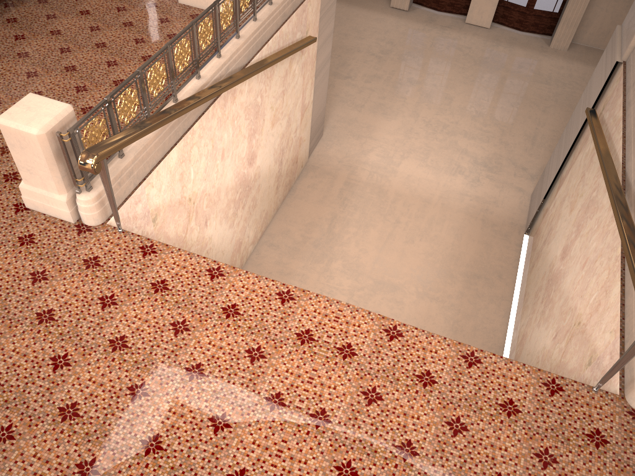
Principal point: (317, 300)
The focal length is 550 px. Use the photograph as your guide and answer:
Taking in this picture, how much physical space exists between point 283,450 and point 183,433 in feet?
2.03

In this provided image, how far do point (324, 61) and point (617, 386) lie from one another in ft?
22.7

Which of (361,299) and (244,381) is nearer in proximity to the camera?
(244,381)

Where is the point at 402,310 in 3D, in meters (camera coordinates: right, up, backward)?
(1.21, -0.15, -7.82)

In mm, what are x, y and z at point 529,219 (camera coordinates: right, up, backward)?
(3474, 1325, -8937)

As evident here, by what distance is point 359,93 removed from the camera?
1120 cm

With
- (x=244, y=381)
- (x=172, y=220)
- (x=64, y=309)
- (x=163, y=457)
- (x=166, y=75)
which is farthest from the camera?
(x=172, y=220)

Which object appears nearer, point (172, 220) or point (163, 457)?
point (163, 457)

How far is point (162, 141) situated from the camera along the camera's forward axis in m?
4.80

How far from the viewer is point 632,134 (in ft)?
18.0

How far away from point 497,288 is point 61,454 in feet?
21.8

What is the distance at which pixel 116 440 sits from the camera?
3247 millimetres

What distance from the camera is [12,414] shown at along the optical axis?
330 centimetres

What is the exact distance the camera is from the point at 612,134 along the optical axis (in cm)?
605

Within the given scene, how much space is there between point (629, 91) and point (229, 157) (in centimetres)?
455

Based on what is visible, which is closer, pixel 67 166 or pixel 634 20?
pixel 67 166

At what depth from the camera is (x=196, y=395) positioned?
3.47 metres

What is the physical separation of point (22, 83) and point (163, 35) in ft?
5.41

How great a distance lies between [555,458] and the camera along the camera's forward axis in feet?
11.2

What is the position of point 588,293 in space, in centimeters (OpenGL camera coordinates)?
(251, 7, -505)

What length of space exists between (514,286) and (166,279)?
5.91 meters

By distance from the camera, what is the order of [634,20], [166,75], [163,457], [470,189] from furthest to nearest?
[470,189], [634,20], [166,75], [163,457]

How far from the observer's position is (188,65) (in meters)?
4.98
